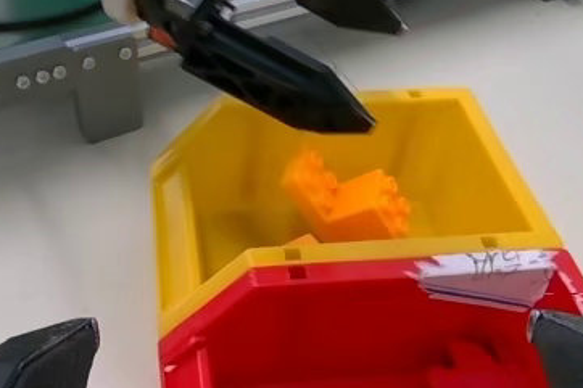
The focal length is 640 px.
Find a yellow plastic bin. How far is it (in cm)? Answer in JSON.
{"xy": [229, 221], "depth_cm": 37.0}
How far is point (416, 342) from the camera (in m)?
0.285
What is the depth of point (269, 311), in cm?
25.3
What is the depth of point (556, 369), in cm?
9.5
